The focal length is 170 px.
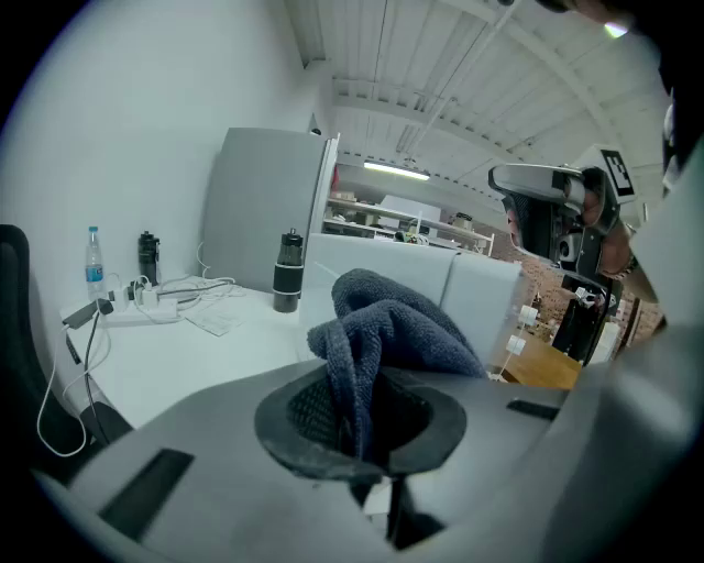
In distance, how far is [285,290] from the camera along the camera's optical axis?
502 mm

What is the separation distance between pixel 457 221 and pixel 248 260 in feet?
13.255

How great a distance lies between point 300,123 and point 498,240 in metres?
5.502

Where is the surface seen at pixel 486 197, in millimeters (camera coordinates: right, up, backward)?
(3244, 1903, -3182)

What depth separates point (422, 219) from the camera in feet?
10.420

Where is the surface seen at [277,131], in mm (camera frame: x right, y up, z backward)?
(-347, 664, -582)

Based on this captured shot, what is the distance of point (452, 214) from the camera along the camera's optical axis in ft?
12.022

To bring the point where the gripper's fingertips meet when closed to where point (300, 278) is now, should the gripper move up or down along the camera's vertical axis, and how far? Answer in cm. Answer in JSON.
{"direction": "up", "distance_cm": 4.3}

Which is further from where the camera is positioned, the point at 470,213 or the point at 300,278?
the point at 470,213

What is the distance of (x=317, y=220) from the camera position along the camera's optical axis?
69.9 centimetres

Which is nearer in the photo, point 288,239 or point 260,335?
point 260,335

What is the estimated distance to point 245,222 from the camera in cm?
64.6

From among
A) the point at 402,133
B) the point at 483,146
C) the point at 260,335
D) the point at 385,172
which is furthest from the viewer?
the point at 385,172

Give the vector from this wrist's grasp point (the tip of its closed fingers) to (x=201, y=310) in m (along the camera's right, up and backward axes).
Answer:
(-0.458, -0.052, -0.279)

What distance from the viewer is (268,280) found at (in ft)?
2.344

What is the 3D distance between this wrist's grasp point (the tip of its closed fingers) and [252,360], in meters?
0.302

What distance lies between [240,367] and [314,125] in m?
1.879

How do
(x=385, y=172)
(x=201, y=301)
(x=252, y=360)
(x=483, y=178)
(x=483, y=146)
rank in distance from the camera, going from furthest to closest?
(x=385, y=172) > (x=483, y=178) > (x=483, y=146) > (x=201, y=301) > (x=252, y=360)

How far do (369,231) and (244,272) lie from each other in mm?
3019

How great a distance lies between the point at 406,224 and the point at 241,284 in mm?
3912

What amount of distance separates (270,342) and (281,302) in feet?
0.564

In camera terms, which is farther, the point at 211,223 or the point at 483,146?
the point at 483,146

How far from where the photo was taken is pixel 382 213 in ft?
11.258

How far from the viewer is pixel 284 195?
2.151ft

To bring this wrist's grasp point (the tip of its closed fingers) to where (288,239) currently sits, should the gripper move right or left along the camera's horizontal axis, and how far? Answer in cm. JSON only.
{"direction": "left", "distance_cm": 20.6}

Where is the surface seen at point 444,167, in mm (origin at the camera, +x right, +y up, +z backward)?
(1824, 2151, -2725)

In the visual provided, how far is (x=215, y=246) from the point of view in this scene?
0.636m
